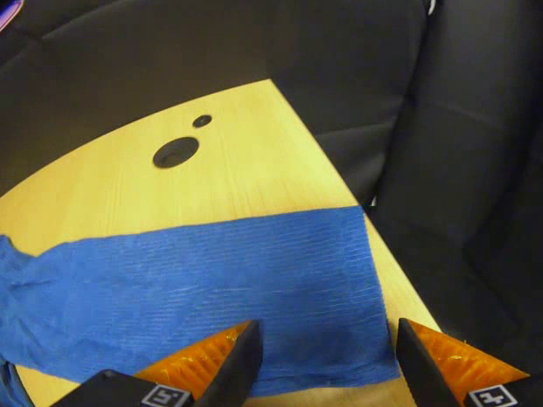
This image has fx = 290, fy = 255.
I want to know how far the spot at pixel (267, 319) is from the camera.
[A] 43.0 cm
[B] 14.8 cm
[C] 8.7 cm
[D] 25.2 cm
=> B
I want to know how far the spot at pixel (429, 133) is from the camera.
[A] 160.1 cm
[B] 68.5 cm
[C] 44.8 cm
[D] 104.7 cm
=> C
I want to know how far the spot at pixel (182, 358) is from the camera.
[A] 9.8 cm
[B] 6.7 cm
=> A
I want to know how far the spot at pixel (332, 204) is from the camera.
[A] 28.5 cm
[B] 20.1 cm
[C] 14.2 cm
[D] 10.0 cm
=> B
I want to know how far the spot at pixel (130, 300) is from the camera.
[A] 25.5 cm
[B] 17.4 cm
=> B
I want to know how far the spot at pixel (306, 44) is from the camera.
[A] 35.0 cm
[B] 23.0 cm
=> A
